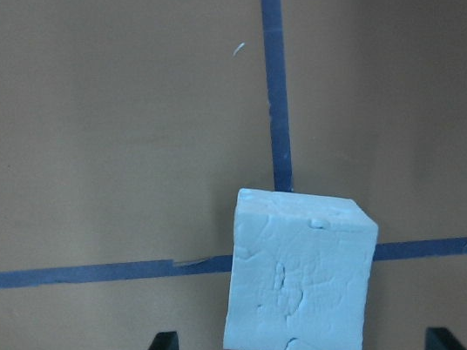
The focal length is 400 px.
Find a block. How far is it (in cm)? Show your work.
Location: (303, 252)
Edge pixels: (233, 268), (367, 281)
Size in the image = √((367 - 233)² + (281 - 268)²) = 135 px
Actual size ≈ 5.5 cm
Depth = focal length · actual size / size in the image = 400 · 5.5 / 135 = 16.3 cm
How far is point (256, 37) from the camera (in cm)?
20.6
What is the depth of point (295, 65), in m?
0.21
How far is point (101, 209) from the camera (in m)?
0.22
